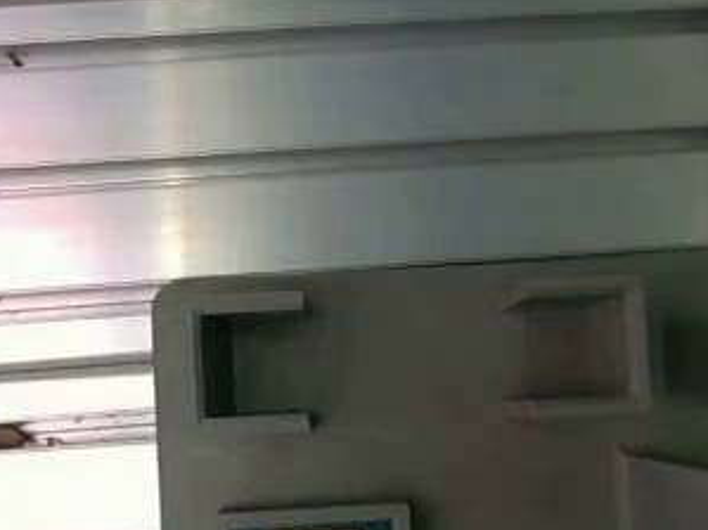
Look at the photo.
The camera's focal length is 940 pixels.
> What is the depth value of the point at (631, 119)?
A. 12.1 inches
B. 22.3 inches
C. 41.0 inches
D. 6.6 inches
A. 12.1 inches
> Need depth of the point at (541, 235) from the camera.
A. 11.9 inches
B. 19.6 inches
A. 11.9 inches
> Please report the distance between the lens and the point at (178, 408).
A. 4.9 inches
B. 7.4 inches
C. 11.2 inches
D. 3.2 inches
C. 11.2 inches
